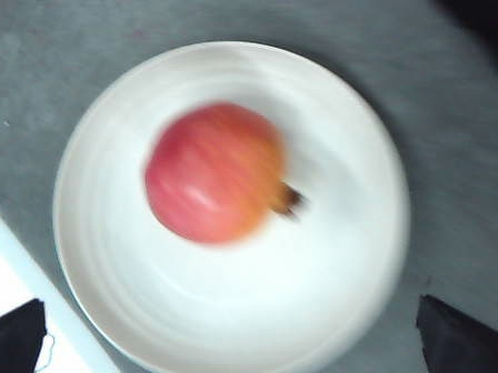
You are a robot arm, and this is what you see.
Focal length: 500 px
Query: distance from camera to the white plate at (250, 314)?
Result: 30.5cm.
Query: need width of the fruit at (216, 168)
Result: 7.3cm.
